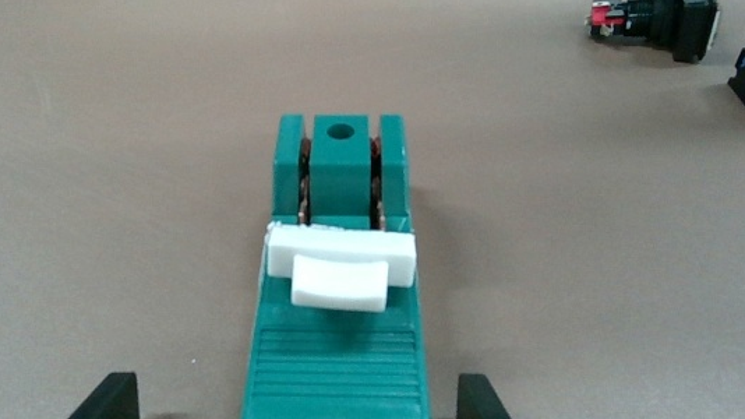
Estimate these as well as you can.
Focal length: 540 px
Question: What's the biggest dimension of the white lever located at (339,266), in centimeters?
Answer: 2.4 centimeters

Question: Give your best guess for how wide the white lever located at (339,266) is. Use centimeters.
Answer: 1.2 centimeters

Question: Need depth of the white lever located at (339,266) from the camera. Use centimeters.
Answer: 13.8 centimeters

